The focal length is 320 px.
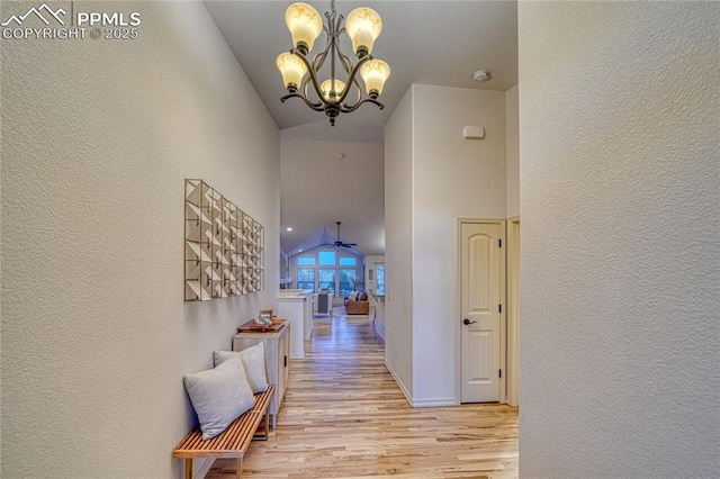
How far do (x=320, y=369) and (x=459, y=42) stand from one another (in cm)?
446

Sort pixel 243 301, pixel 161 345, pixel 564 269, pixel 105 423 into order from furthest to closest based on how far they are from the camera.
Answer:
pixel 243 301 > pixel 161 345 > pixel 105 423 > pixel 564 269

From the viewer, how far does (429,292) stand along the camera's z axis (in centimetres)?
356

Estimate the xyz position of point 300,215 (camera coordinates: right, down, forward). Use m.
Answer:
(-1.71, -0.70, 9.24)

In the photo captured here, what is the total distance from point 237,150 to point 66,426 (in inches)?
97.6

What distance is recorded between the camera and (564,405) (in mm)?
1139

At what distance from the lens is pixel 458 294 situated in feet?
11.8

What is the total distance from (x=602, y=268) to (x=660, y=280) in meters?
0.17

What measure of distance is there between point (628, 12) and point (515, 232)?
3004mm

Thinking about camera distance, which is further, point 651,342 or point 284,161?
point 284,161

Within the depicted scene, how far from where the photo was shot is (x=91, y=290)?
1305 millimetres

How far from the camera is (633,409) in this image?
89cm

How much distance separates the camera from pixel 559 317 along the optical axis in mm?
1170

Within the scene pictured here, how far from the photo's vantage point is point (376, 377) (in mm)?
4410

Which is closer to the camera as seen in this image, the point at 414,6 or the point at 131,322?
the point at 131,322

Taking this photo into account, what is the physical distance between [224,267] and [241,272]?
0.50 meters

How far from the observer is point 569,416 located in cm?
111

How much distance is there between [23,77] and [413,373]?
142 inches

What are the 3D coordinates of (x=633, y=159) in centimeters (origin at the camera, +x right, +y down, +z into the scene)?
(78, -23, 90)

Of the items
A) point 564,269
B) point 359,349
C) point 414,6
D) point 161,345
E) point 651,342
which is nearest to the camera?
point 651,342

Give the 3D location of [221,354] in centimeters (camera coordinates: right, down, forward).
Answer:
(-108, 90, 248)

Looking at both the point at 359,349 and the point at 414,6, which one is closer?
the point at 414,6

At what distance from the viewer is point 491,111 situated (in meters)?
3.75
